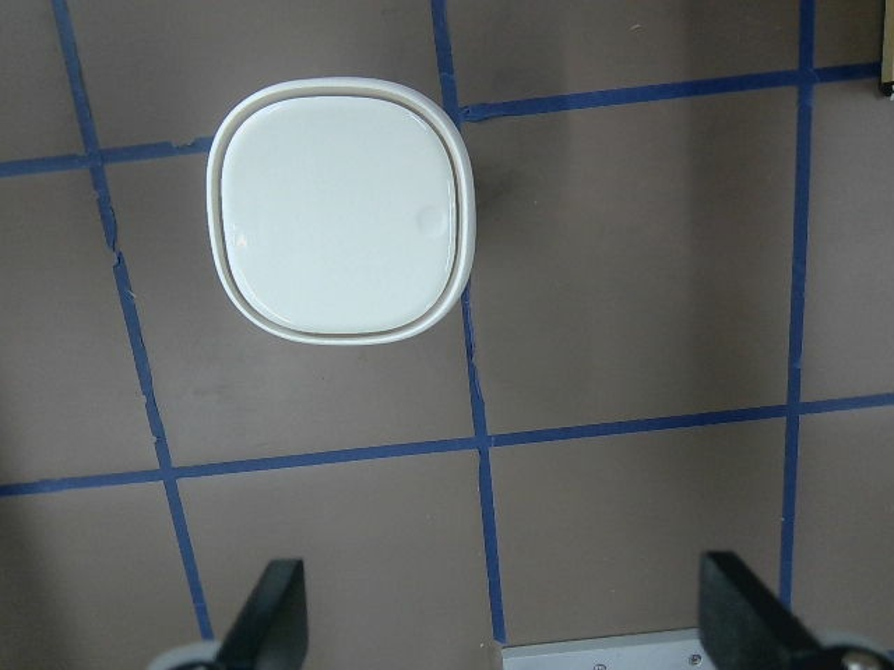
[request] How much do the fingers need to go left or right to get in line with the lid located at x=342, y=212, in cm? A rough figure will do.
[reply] Left: 6 cm
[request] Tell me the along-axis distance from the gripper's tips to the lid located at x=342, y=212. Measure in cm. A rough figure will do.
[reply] Approx. 16 cm
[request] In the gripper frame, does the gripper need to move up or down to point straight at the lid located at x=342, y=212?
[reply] Up
